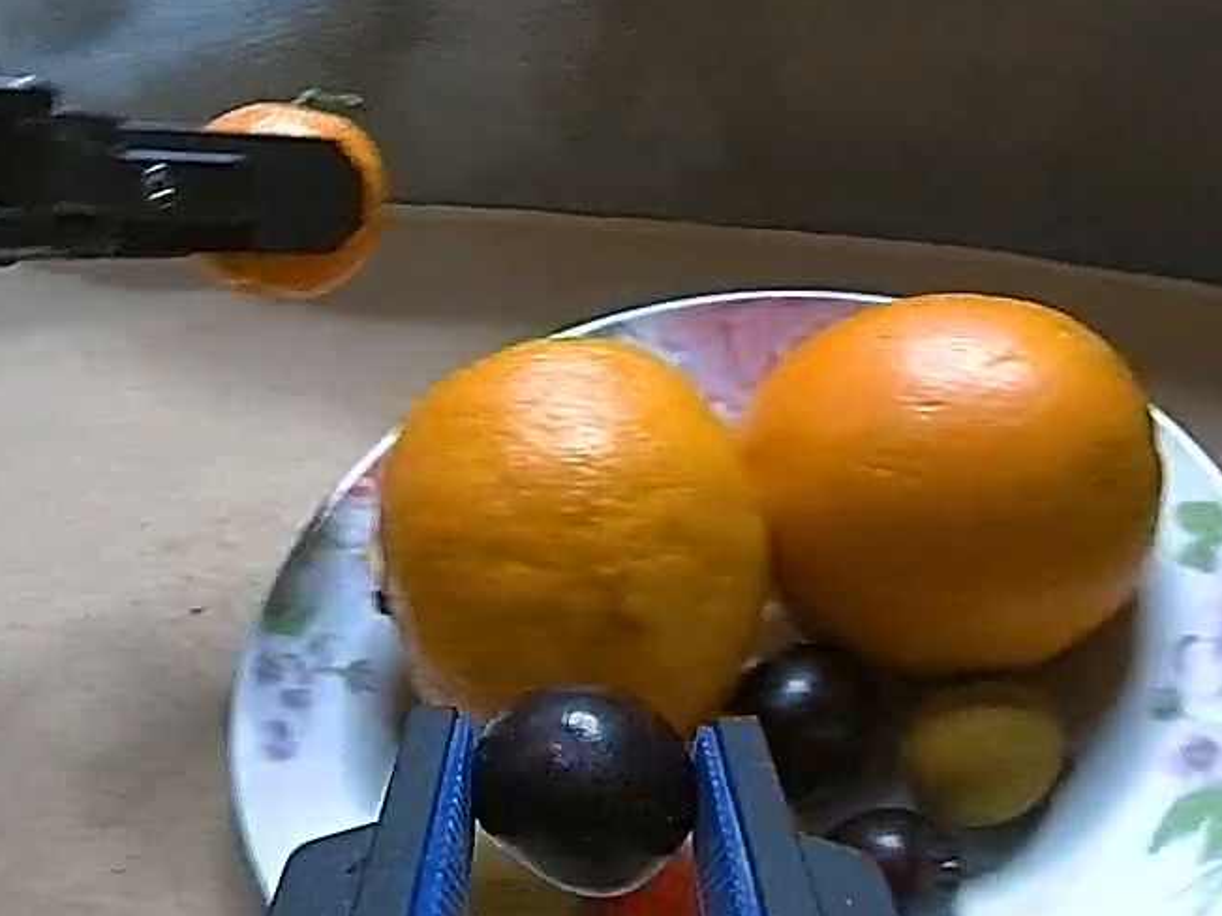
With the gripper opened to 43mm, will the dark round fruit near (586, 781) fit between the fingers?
Yes.
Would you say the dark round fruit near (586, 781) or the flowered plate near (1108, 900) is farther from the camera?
flowered plate
